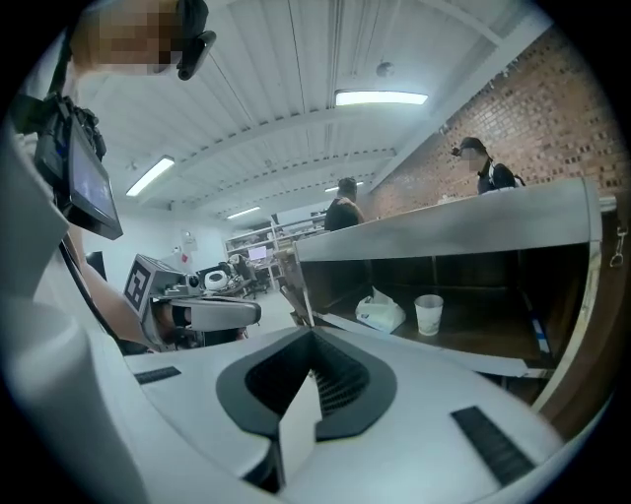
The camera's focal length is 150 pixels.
camera distance the spot at (426, 326) minus the spot at (202, 321) (m): 0.15
further back: the spot at (184, 232) or the spot at (371, 205): spot at (371, 205)
true distance the spot at (302, 216) to the spot at (202, 321) (m): 3.86
Distance (the spot at (287, 129), the spot at (426, 326)) (m): 2.35
lens-to-spot at (302, 216) distance (m): 3.86
